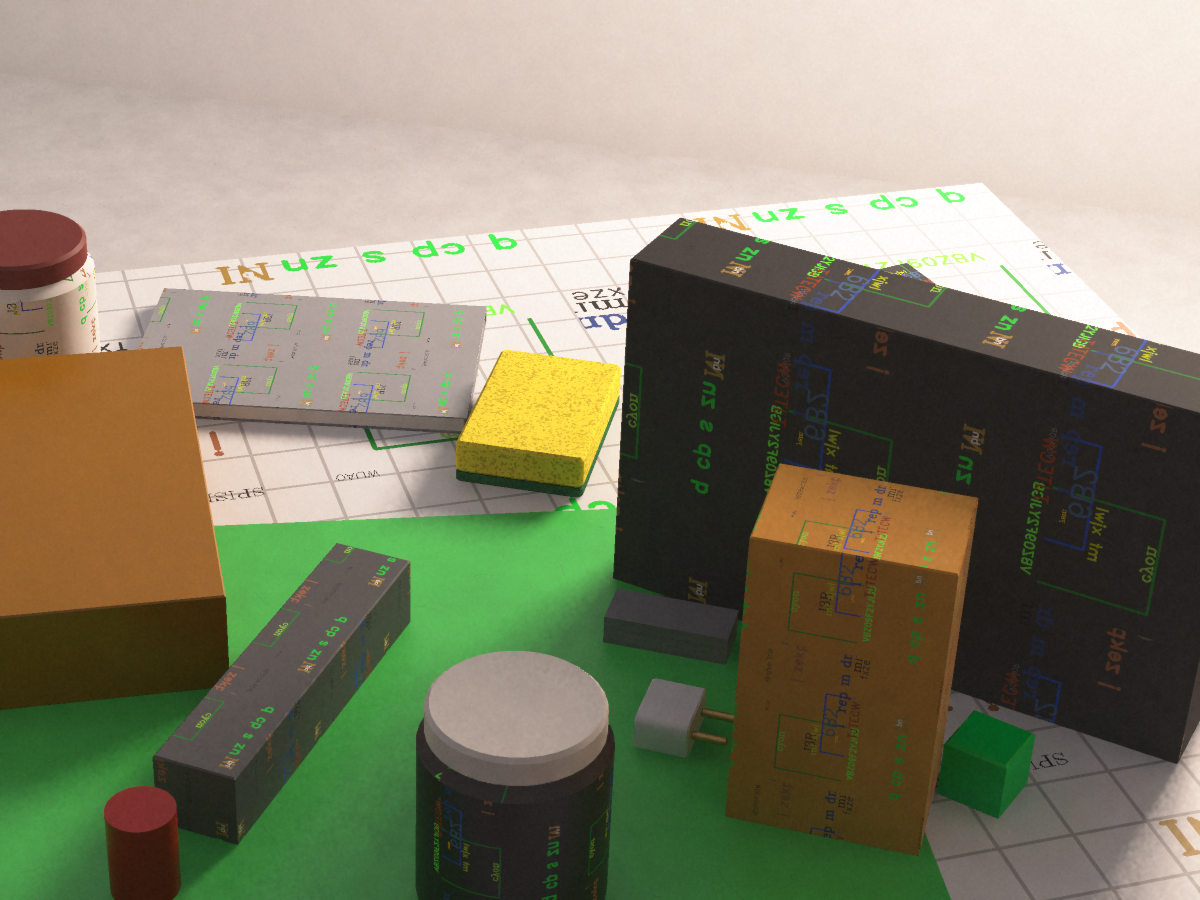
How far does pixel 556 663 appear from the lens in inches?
41.31

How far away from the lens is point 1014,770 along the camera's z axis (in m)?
1.132

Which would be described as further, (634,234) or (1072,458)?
(634,234)

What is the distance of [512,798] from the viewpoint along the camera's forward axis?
39.35 inches

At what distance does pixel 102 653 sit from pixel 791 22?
8.746ft

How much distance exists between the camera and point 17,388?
1330mm

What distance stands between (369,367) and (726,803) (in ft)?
1.443

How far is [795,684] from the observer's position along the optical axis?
1081mm

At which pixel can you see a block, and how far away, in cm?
(986, 764), 112.6 cm

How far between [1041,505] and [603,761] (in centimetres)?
26.3

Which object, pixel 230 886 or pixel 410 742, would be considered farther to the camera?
pixel 410 742

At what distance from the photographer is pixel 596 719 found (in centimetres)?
101.7

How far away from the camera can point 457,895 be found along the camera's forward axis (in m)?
1.033

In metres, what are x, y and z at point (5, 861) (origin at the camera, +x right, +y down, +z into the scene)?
(-0.265, 0.183, 1.083)

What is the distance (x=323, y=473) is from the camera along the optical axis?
1.373 meters

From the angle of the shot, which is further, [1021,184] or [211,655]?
[1021,184]

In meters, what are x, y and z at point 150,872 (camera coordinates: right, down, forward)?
(-0.194, 0.183, 1.050)

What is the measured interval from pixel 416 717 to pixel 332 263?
489 millimetres
